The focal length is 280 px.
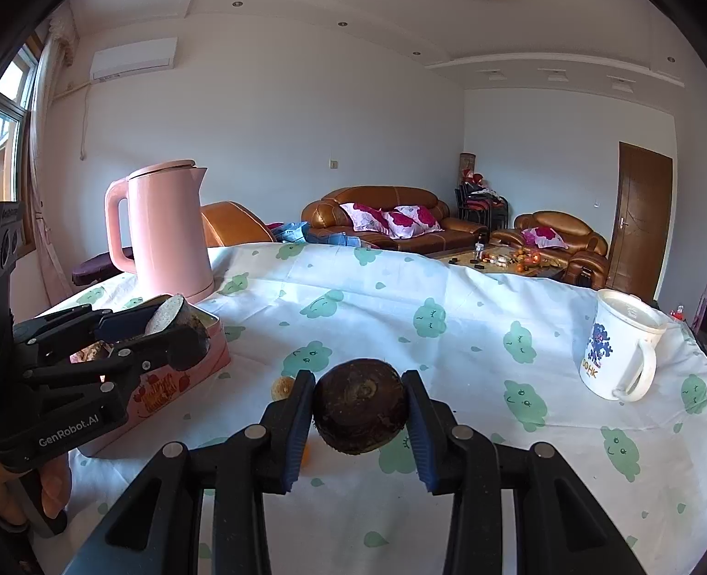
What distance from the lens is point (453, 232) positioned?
122.60 inches

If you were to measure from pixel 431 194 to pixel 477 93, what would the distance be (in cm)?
225.1

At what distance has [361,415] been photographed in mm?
94

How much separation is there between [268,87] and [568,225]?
374.8cm

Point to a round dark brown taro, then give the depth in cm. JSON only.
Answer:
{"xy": [360, 405], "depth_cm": 9.7}

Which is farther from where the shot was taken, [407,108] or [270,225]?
[407,108]

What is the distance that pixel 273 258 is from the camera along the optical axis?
0.468 metres

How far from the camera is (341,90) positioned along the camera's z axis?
2.620 m

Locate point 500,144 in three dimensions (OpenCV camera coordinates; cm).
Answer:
(226.7, -225.8, 357.1)

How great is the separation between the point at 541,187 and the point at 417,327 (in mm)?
4193

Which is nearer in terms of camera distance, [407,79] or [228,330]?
[228,330]

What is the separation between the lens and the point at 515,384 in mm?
234

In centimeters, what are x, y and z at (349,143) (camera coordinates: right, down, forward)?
(-4.7, -162.6, 290.1)

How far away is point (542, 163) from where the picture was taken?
3118mm

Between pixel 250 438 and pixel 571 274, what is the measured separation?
3.153 metres

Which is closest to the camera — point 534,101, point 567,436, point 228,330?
point 567,436

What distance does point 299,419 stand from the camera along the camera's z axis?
0.085 m

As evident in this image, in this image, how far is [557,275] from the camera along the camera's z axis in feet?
5.785
